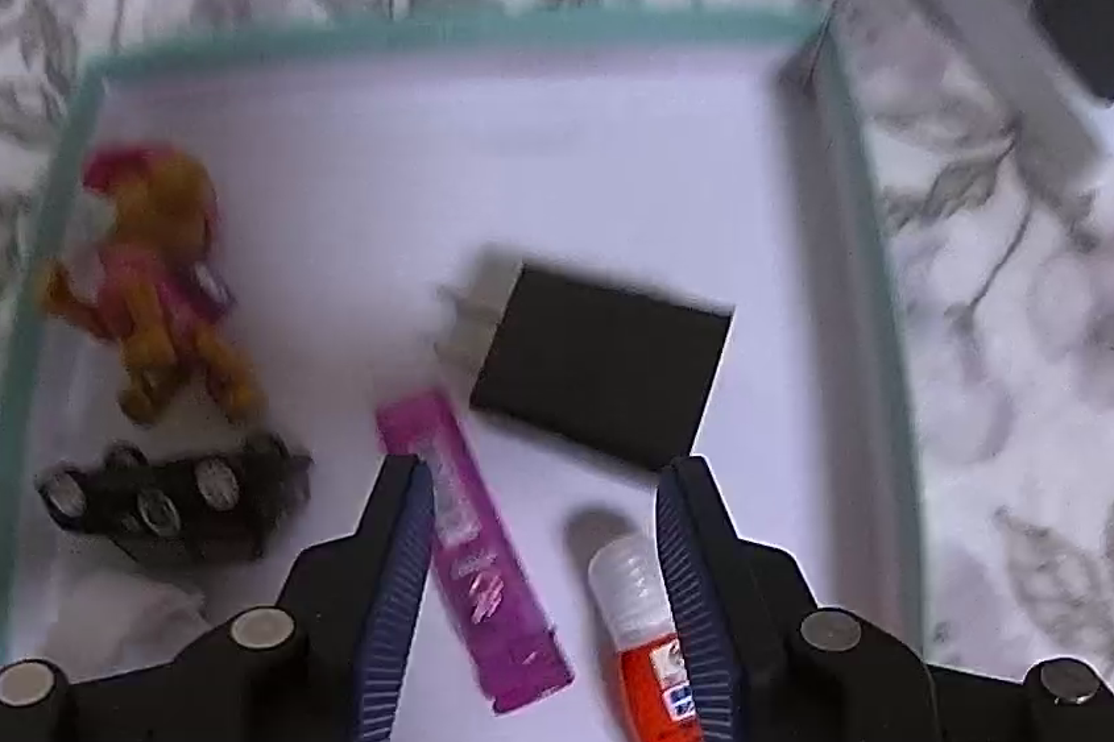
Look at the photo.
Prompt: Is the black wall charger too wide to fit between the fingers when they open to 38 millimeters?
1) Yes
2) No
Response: 1

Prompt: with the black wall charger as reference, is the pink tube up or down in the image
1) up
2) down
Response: 2

